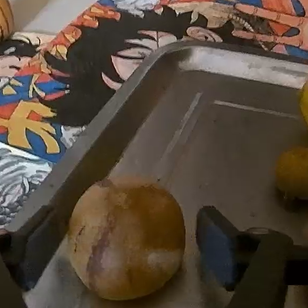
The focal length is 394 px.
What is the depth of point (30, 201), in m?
0.186
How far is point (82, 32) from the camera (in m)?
0.341
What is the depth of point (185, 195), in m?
0.195
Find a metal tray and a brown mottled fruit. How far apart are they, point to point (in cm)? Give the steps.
Metal tray: pixel (208, 90), depth ≈ 26.2 cm
Brown mottled fruit: pixel (126, 238), depth ≈ 12.7 cm
Offset across the image ≈ 8.1 cm
Depth offset = 26.2 - 12.7 = 13.5 cm
Straight-line distance = sqrt(offset across the image^2 + depth offset^2) = sqrt(8.1^2 + 13.5^2) = 15.7 cm
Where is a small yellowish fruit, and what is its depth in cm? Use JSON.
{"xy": [305, 171], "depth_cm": 17.5}
